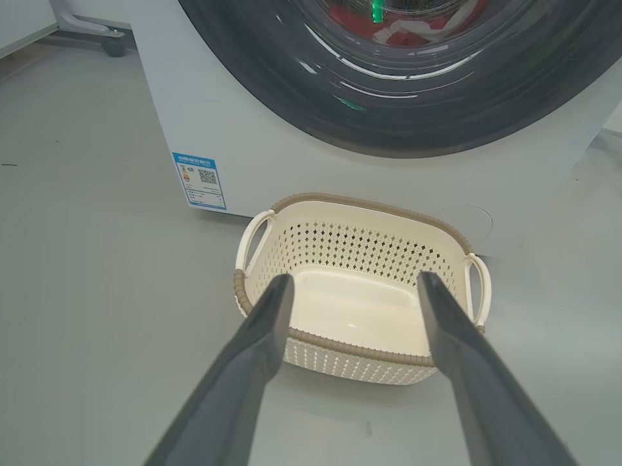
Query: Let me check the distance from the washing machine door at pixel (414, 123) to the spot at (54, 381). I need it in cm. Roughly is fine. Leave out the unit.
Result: 54
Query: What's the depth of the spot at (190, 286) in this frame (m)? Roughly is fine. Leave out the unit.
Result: 0.51
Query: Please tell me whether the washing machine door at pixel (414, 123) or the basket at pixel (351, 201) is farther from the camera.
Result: basket
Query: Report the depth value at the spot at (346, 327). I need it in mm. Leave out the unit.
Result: 472
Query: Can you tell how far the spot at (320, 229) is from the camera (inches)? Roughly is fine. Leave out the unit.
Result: 19
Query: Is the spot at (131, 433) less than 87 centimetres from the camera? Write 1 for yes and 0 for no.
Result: 1
